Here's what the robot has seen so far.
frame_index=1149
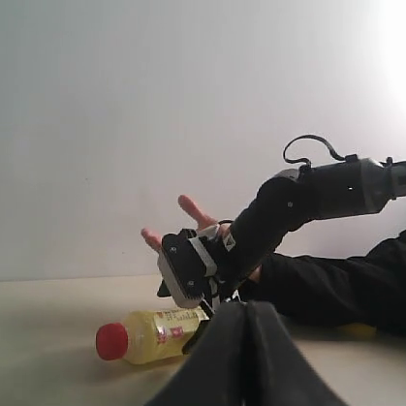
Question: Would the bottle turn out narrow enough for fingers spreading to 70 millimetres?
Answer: yes

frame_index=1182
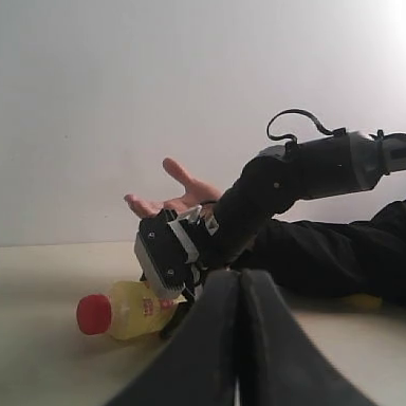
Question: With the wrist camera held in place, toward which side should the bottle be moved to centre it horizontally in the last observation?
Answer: right

